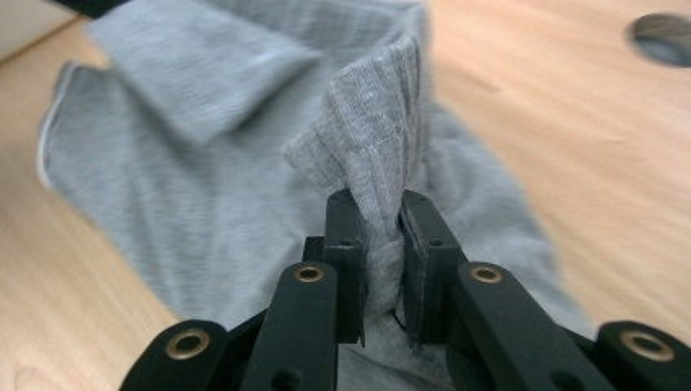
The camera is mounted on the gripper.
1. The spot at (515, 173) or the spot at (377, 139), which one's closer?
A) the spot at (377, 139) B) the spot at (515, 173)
A)
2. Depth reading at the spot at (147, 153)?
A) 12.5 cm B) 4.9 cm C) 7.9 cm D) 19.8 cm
D)
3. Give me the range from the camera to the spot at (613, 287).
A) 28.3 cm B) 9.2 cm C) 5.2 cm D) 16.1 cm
D)
